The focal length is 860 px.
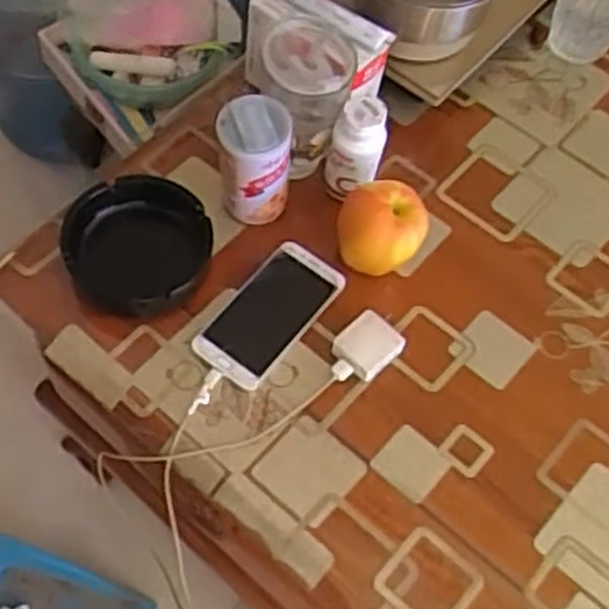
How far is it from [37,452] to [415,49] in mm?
731

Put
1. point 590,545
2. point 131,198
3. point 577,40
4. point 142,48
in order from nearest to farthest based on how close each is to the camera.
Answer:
point 590,545 < point 131,198 < point 577,40 < point 142,48

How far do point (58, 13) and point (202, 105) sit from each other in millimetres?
341

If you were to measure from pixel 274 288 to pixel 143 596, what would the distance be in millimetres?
454

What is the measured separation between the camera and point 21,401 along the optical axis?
117.6 centimetres

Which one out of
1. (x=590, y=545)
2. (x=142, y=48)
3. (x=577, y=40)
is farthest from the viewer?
(x=142, y=48)

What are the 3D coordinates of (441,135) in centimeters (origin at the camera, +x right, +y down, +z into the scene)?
(14.0, -17.5, 90.9)

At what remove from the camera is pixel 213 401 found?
29.25 inches

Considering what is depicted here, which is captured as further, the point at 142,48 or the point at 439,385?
the point at 142,48

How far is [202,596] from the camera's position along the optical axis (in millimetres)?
1096

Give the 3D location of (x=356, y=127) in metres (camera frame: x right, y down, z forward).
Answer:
(0.045, -0.156, 0.767)

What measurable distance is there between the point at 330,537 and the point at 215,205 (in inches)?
13.54

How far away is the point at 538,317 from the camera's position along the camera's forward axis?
812 mm

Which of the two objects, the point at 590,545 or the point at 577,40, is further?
the point at 577,40

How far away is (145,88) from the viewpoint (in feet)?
3.321

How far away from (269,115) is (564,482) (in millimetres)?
397

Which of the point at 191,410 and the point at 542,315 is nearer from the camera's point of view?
the point at 191,410

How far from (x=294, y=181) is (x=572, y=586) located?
0.439 meters

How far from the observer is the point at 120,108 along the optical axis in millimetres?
1065

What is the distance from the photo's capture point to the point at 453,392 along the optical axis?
768 mm

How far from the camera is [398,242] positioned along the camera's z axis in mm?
759

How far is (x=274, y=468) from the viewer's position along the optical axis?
72.2cm

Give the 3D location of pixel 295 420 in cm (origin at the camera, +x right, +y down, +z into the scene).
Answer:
(-0.8, 10.0, 74.3)
